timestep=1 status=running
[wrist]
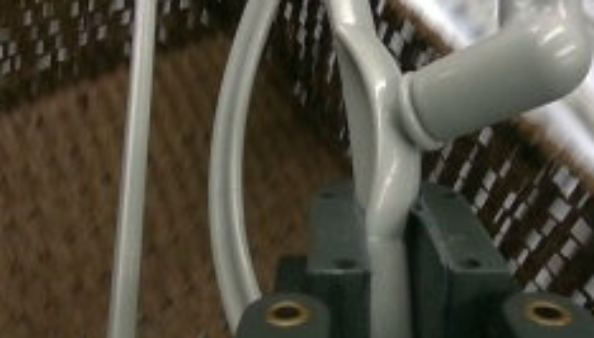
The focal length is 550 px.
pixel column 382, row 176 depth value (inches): 4.1
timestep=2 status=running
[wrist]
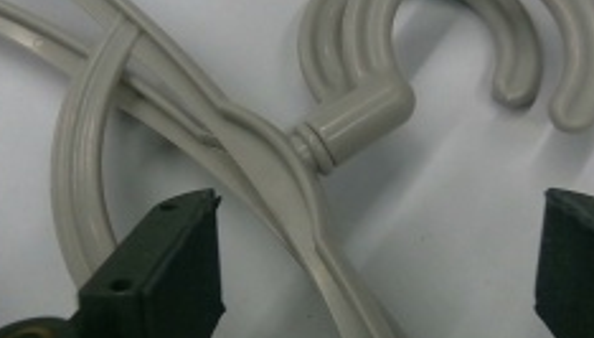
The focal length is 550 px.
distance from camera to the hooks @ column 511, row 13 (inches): 6.1
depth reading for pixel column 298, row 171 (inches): 4.9
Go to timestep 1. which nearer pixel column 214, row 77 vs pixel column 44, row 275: pixel column 44, row 275
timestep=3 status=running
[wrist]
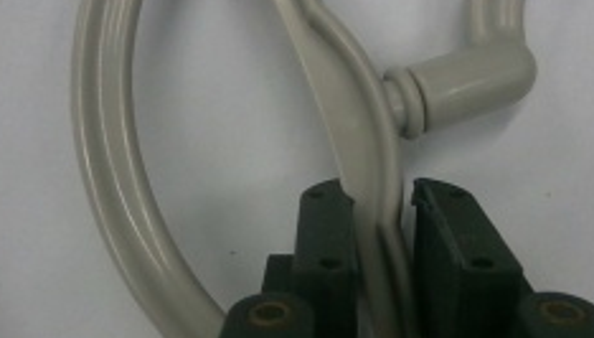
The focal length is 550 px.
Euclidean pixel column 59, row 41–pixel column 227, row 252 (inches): 2.2
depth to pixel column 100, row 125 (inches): 3.5
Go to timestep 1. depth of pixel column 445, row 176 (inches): 8.8
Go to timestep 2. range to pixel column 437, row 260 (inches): 5.4
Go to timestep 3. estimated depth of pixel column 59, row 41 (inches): 4.6
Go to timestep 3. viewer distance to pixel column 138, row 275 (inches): 3.5
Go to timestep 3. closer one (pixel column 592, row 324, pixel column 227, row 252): pixel column 592, row 324
